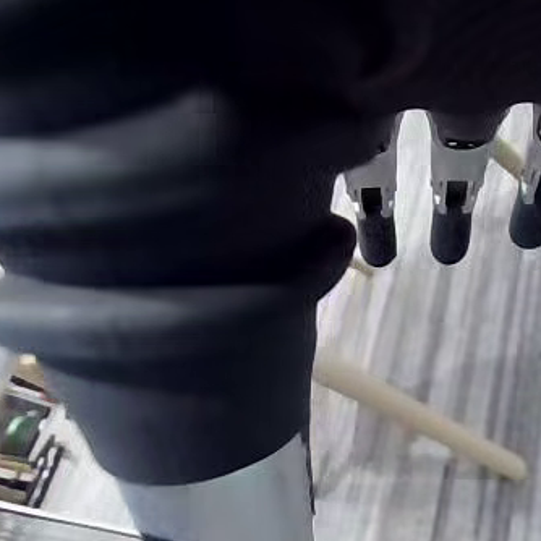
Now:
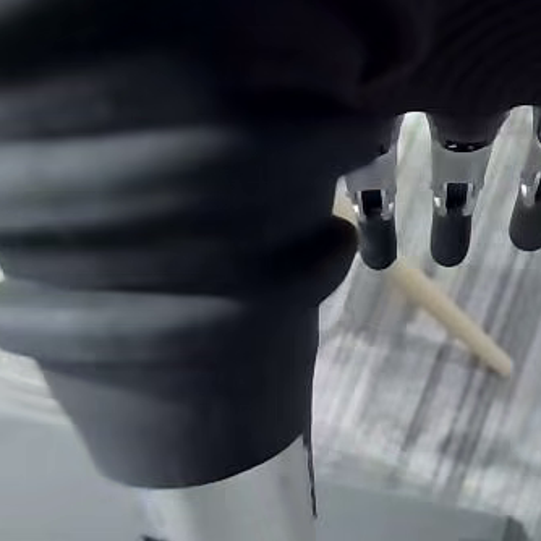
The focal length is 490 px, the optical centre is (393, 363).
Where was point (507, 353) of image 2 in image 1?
[517, 454]
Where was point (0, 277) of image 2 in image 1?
on the gripper
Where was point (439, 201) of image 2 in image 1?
on the gripper
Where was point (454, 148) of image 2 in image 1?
on the gripper
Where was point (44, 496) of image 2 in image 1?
out of view
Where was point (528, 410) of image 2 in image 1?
out of view
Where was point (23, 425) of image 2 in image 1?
out of view
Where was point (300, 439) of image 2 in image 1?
on the gripper
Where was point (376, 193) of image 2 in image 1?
on the gripper
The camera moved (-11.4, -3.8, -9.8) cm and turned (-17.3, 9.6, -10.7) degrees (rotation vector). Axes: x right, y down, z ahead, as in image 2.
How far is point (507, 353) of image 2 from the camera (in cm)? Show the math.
In image 1: (517, 454)
Lens distortion: small
Corrected for the turn = (517, 454) rotated by (17.3, -9.6, 10.7) degrees = (427, 318)
Parallax in x = 427 - 507 = -80 px
Pixels from centre = 427 - 393 = 34 px
Depth = (focal length * move right - pixels from centre * move ahead) / parallax = (490 * (-11.4) - 34 * (-9.8)) / (-80) = (-5586 - (-333.2)) / (-80) = -5252.8 / (-80) = 65.7 cm
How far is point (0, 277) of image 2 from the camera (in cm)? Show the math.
In image 1: it moves with the camera, so can't triangulate
Estimated depth: about 4.8 cm
